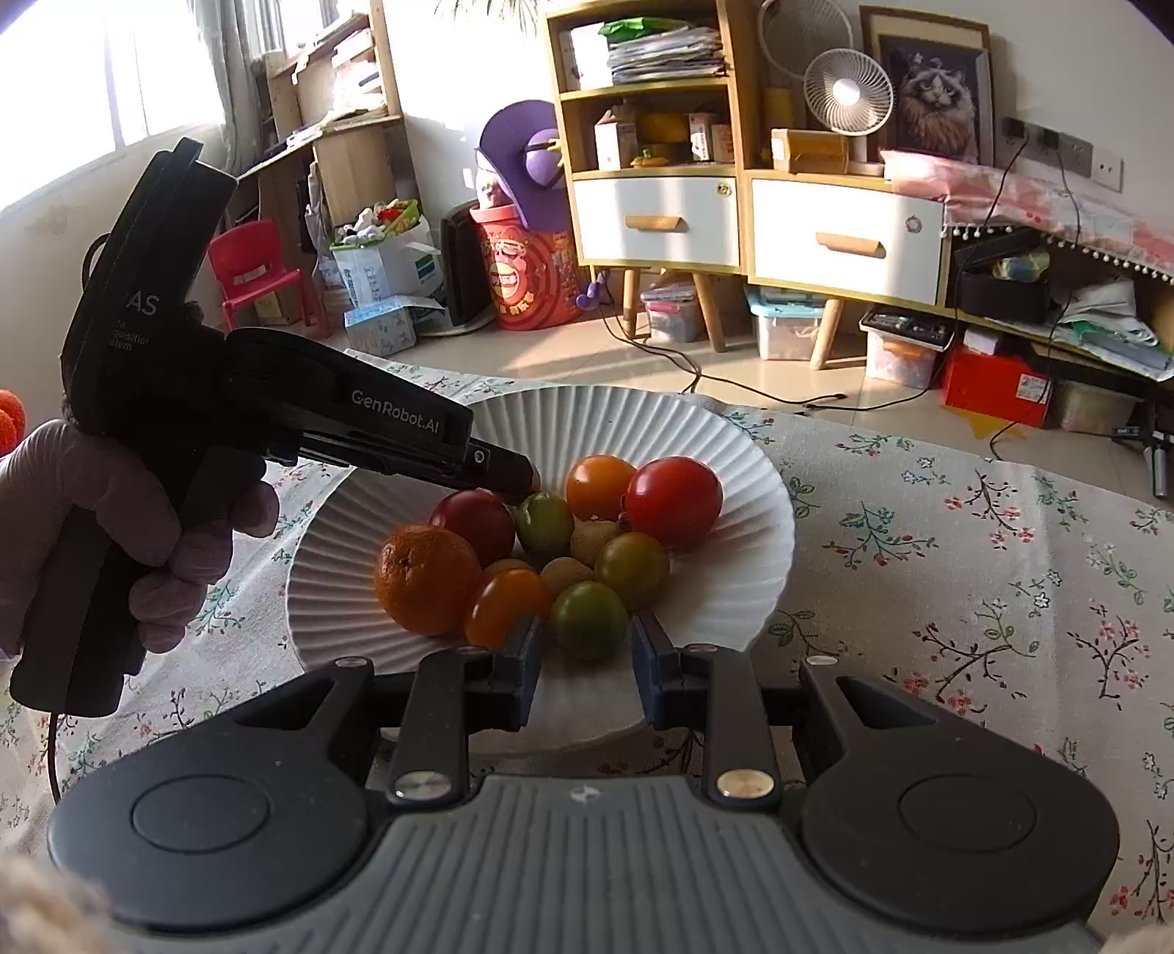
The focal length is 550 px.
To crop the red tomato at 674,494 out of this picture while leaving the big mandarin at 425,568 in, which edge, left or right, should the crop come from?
right
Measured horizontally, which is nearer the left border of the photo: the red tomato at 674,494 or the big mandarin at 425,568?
the big mandarin
